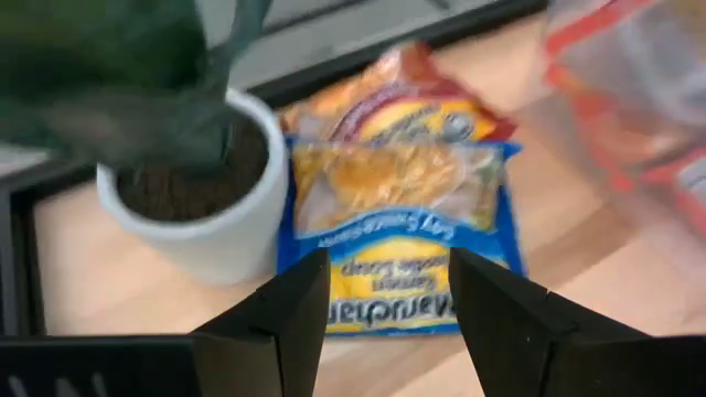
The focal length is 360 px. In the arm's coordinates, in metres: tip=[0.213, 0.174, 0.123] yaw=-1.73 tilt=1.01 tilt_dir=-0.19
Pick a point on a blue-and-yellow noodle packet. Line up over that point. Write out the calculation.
Blue-and-yellow noodle packet: at (393, 202)
Where the gripper would land: (365, 366)
Error right in the image ≈ 0.014 m
Error up in the image ≈ 0.077 m
Image right, in the arm's axes = (cos(yaw), sin(yaw)) = (cos(-1.73), sin(-1.73)) = (-0.159, -0.987)
Image up, in the arm's axes = (-sin(yaw), cos(yaw)) = (0.987, -0.159)
Move = error right × image right + error up × image up = 0.014 × (-0.159, -0.987) + 0.077 × (0.987, -0.159) = (0.074, -0.026) m
Goal = tip + move = (0.213, 0.174) + (0.074, -0.026) = (0.287, 0.148) m
Distance to move = √(0.074² + (-0.026)²) = 0.078 m
Lined up before the move (within 0.02 m)? 0.078 ≥ 0.02, so no
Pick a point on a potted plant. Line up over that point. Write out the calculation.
Potted plant: at (116, 99)
Where the gripper would land: (365, 366)
Error right in the image ≈ -0.084 m
Error up in the image ≈ 0.037 m
Image right, in the arm's axes = (cos(yaw), sin(yaw)) = (cos(-1.73), sin(-1.73)) = (-0.159, -0.987)
Image up, in the arm's axes = (-sin(yaw), cos(yaw)) = (0.987, -0.159)
Move = error right × image right + error up × image up = -0.084 × (-0.159, -0.987) + 0.037 × (0.987, -0.159) = (0.050, 0.077) m
Goal = tip + move = (0.213, 0.174) + (0.050, 0.077) = (0.263, 0.251) m
Distance to move = √(0.050² + 0.077²) = 0.092 m
Lined up before the move (within 0.02 m)? 0.092 ≥ 0.02, so no
